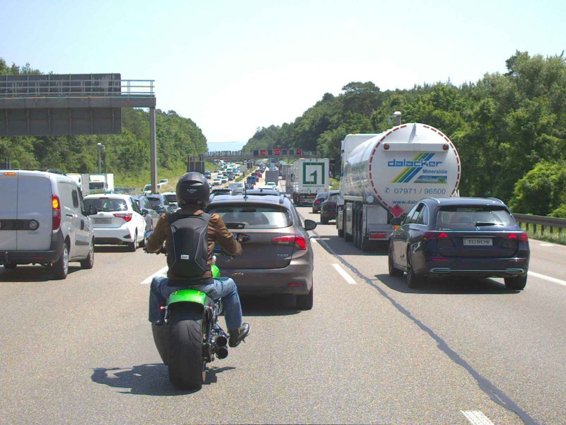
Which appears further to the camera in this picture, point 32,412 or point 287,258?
point 287,258

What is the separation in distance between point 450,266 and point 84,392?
10.1m

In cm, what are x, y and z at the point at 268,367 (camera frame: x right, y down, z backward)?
(-13, 133, -1049)

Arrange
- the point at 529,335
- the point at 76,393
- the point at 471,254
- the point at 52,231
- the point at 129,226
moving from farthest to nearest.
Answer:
1. the point at 129,226
2. the point at 52,231
3. the point at 471,254
4. the point at 529,335
5. the point at 76,393

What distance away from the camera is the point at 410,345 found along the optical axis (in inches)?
479

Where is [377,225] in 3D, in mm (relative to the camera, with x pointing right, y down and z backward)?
(2386, 319, -30629)

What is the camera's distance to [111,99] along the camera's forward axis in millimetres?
79593

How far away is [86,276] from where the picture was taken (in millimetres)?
21848

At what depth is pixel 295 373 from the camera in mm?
10231

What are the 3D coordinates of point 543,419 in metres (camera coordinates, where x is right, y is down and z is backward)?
(1.77, 1.40, -8.25)

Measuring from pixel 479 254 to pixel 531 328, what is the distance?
14.8ft

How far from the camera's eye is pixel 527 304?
17066 mm

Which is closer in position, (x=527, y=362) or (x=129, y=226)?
(x=527, y=362)

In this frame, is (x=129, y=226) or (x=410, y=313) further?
(x=129, y=226)

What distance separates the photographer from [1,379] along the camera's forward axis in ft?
31.9

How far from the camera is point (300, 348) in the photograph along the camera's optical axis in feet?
38.9

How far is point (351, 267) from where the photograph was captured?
25.3m

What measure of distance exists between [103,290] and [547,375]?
9612 mm

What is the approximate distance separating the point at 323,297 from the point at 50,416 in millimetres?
9763

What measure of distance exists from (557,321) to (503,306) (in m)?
1.75

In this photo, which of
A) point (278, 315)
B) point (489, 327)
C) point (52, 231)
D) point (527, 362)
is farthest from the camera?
point (52, 231)

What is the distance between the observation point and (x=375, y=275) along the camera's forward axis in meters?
22.7

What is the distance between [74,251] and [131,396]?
12.1 metres
